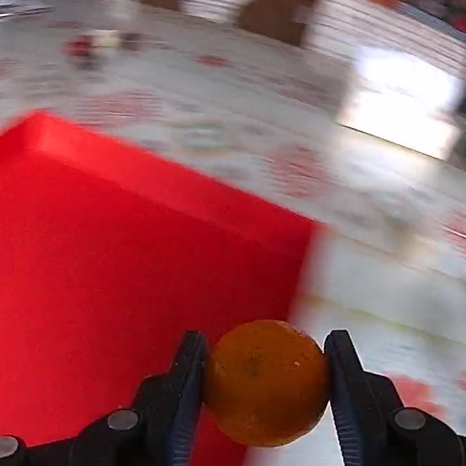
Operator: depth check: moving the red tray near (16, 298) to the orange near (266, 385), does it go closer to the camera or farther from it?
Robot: Closer
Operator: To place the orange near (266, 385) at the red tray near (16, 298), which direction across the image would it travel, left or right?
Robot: Left
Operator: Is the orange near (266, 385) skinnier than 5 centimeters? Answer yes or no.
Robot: Yes
